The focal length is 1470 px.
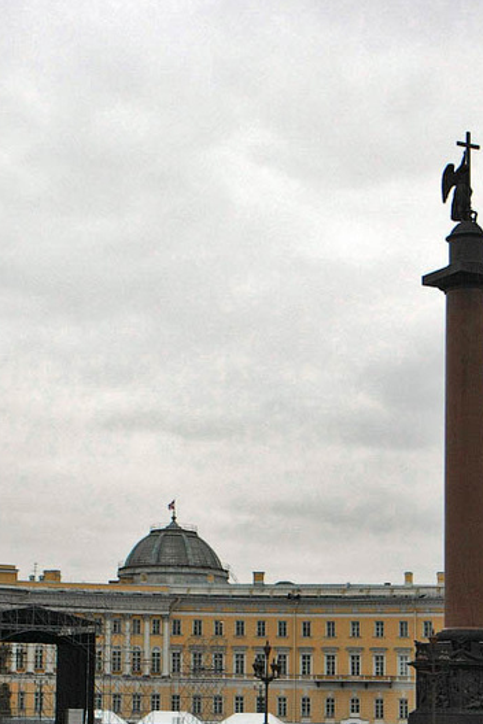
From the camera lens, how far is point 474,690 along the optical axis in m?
49.0

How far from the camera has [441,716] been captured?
48.9 m

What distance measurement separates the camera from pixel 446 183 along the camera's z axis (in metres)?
55.8

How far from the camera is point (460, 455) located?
50.5 metres

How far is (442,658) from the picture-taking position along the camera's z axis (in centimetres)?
4915

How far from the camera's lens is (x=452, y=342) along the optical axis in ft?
170

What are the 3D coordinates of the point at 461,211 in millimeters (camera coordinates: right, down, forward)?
(8107, -5512, 54476)

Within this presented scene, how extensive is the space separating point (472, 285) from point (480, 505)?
308 inches

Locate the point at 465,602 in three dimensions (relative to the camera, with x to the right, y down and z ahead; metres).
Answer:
(7.65, 8.20, 49.61)

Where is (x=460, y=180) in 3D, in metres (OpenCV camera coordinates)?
(8.16, -6.76, 55.27)

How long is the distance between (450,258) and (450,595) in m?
12.2

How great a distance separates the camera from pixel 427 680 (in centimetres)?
5049

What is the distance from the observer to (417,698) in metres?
51.2

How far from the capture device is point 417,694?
51.5 m
